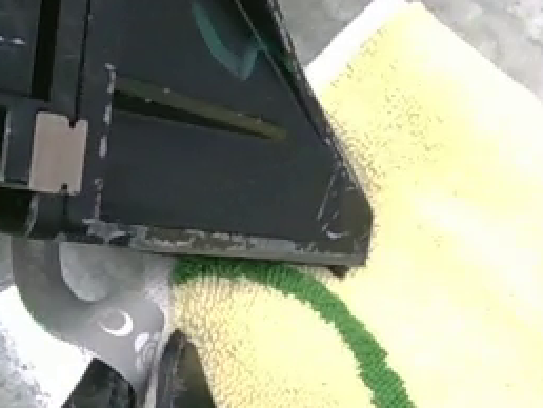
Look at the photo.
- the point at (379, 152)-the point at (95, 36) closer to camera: point at (95, 36)
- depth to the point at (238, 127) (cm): 15
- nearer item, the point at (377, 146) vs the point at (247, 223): point at (247, 223)
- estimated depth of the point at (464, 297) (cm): 18
